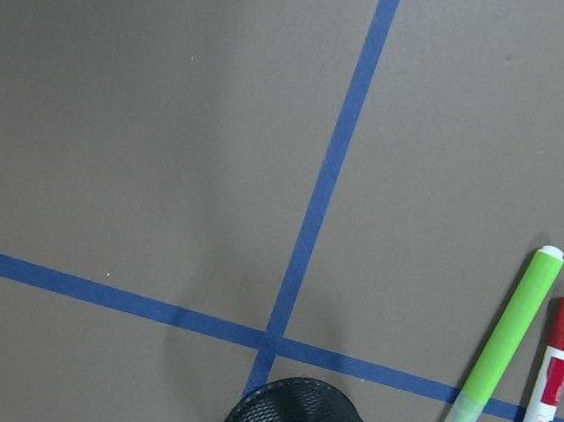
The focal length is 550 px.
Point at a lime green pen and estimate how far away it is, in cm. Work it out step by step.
Location: (543, 271)
Edges: (486, 342), (511, 357)
Apparent size = √((511 − 486)² + (357 − 342)²) = 29 px
Physical size ≈ 1.6 cm
Distance = focal length × physical size / apparent size = 550 × 1.6 / 29 = 30.3 cm
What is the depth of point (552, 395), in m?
0.321
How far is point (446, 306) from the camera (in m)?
0.310
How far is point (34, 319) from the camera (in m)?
0.257
